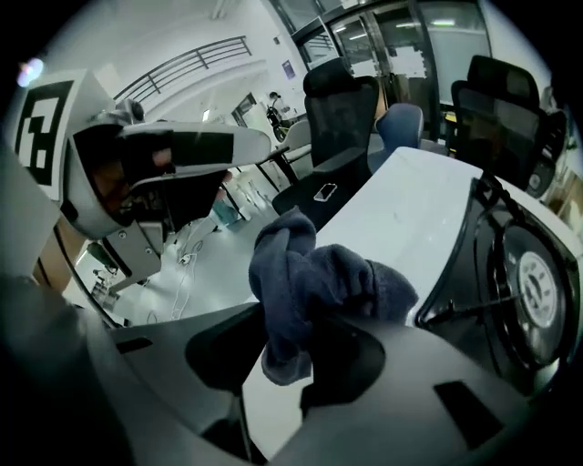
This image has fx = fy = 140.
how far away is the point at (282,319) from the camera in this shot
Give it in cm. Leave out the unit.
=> 7.5
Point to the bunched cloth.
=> (310,274)
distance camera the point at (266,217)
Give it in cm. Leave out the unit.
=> 170.8
